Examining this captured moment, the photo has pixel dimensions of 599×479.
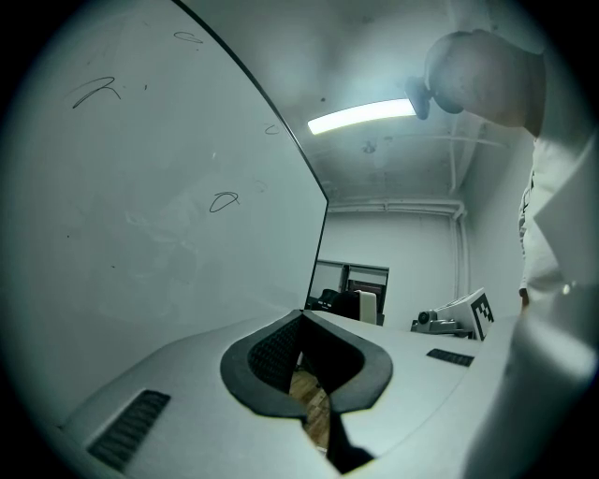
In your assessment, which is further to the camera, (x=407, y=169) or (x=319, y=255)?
(x=319, y=255)

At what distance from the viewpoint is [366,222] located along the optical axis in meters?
2.582

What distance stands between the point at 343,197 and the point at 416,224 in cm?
146.3

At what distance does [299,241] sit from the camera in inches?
21.25

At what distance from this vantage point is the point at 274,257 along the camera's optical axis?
415 mm

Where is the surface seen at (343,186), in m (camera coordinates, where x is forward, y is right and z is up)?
(2.423, 0.796, 0.965)

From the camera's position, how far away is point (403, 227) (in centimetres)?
219.8

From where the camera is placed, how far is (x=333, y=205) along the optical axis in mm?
2820

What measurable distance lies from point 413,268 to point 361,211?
141.3 centimetres

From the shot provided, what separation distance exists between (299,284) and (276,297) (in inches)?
5.62

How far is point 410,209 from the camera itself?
2.036 m

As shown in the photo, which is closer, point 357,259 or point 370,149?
point 370,149

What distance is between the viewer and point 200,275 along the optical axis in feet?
0.746

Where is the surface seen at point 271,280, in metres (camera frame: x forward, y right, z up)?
(0.410, -0.085, -0.122)

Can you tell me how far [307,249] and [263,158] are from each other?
389 millimetres

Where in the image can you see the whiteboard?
(140, 188)

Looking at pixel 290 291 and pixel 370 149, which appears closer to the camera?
pixel 290 291

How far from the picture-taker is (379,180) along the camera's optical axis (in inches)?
79.38
